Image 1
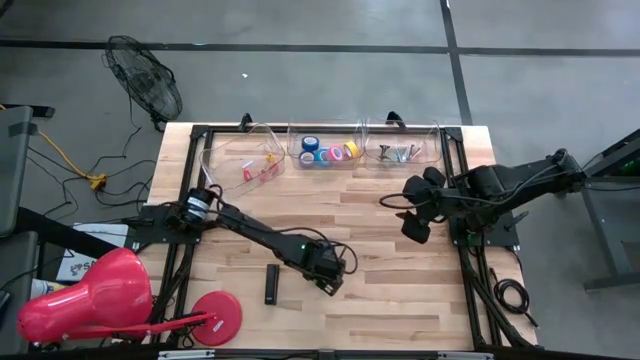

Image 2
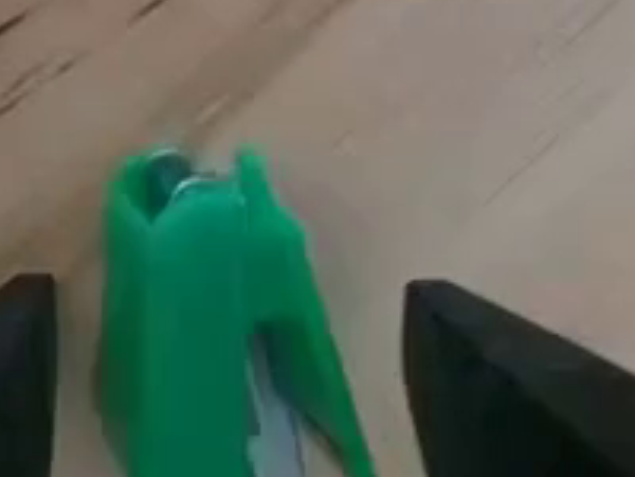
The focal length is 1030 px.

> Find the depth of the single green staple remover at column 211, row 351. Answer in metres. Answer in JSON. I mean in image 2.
{"value_m": 0.103}
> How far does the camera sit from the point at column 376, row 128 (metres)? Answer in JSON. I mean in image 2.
{"value_m": 0.115}
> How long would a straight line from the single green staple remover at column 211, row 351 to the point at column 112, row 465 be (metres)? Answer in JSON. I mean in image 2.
{"value_m": 0.025}
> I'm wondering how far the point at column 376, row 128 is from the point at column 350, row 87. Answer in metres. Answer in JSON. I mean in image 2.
{"value_m": 0.006}
